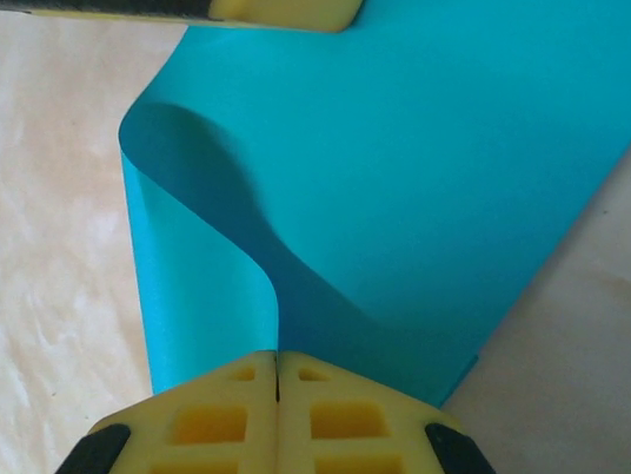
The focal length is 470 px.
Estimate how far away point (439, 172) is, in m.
0.085
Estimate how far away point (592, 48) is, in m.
0.073
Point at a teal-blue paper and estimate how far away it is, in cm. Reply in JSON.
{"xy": [385, 172], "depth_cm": 9.0}
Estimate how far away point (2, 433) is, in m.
0.163
